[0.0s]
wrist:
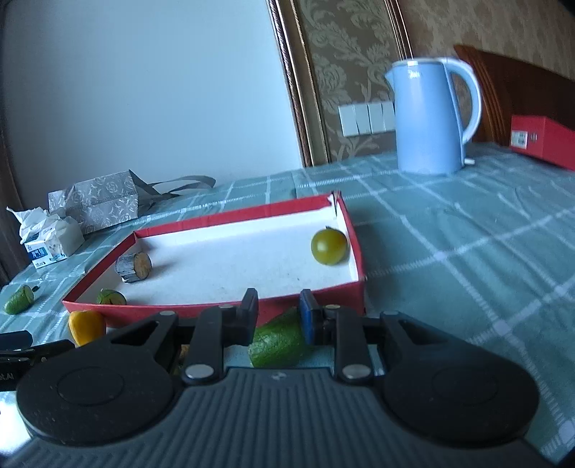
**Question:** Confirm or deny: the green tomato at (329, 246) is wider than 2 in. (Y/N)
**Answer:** N

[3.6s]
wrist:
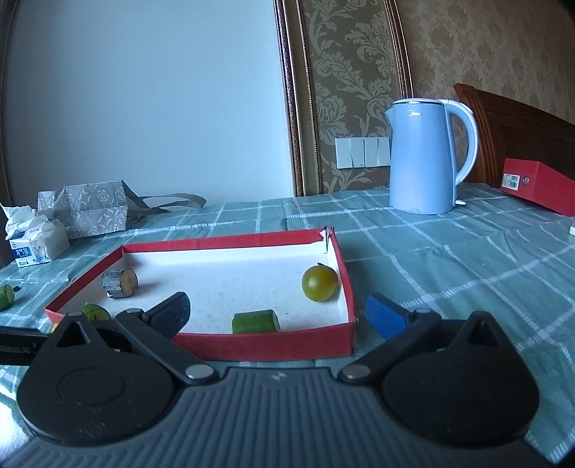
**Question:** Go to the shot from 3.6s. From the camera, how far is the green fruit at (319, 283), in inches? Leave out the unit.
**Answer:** 9.6

